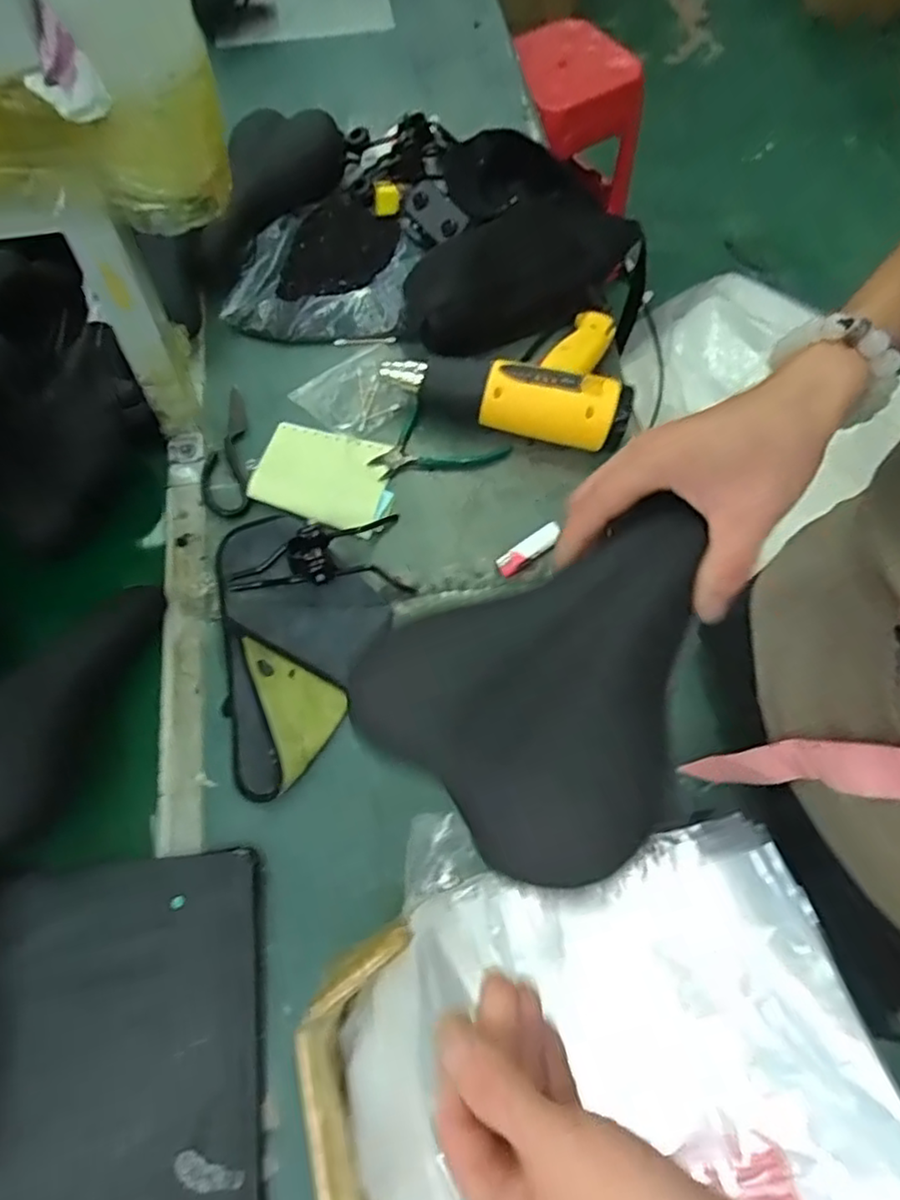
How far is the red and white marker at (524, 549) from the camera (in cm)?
67.5
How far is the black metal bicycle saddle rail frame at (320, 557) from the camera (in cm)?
66.2
